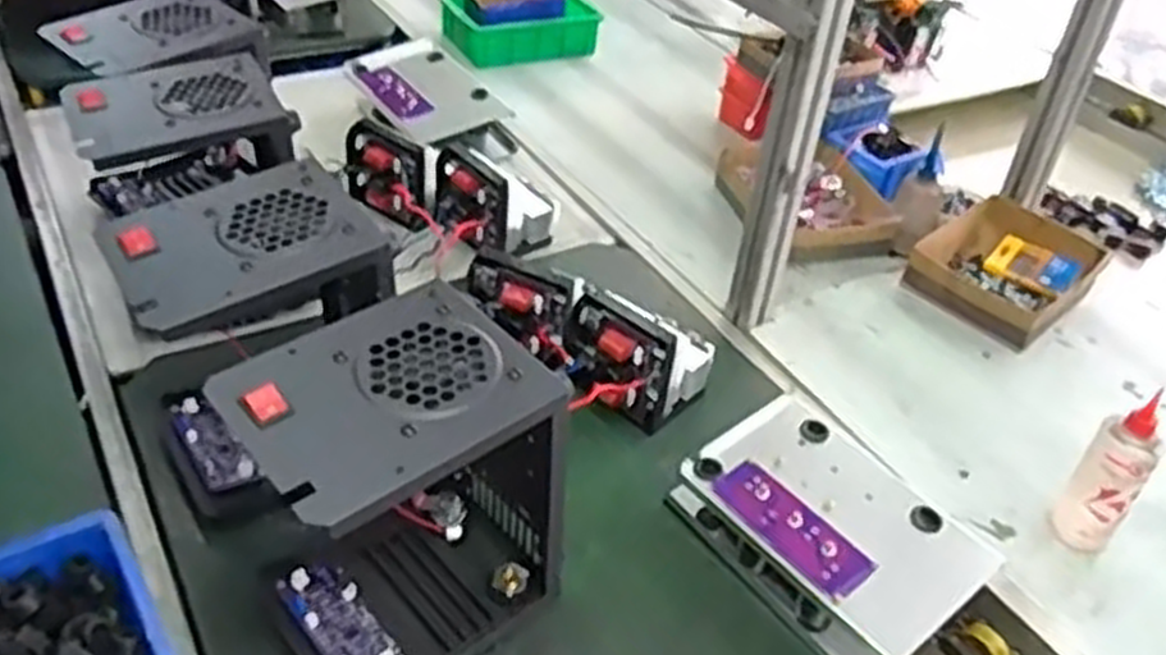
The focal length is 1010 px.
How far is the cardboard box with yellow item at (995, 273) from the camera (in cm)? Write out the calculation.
Edges: (935, 228), (1073, 308)
Physical span ≈ 19.5 cm
Span in pixels = √((1073 - 935)² + (308 - 228)²) = 160 px
Distance = focal length × physical span / span in pixels = 1010 × 19.5 / 160 = 123.1 cm
